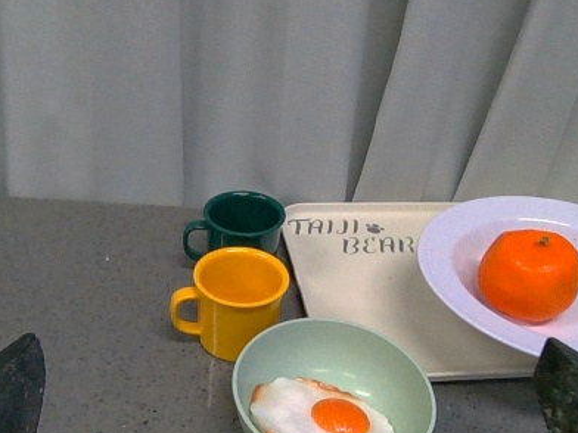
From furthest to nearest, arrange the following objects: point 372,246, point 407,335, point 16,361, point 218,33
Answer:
1. point 372,246
2. point 218,33
3. point 407,335
4. point 16,361

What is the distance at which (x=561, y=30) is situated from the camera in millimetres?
613

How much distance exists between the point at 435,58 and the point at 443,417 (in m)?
0.350

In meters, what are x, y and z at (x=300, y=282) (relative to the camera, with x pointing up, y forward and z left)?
(-0.064, 0.578, -0.010)

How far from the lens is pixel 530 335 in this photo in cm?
46.3

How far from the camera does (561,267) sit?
0.505 metres

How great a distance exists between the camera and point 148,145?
2.115 feet

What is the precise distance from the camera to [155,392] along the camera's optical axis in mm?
441

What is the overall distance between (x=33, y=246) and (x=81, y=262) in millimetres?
63

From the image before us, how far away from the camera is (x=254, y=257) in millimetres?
497

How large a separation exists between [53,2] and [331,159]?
32.8 centimetres

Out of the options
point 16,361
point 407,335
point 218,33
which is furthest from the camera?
point 218,33

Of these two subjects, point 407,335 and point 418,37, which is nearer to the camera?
point 407,335

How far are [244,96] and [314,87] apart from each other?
7.4 centimetres

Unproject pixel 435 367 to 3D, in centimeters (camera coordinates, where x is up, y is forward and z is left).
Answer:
(-12.7, 50.2, -12.3)

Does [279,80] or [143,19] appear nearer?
[143,19]

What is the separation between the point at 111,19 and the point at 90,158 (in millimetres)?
158

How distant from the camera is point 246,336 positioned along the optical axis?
0.463 meters

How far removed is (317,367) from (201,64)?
0.336 metres

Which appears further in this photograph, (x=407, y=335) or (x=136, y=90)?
(x=136, y=90)

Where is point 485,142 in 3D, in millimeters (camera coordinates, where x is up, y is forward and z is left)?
(81, 674, -214)

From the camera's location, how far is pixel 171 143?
64.5 cm

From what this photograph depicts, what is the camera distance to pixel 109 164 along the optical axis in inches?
25.79
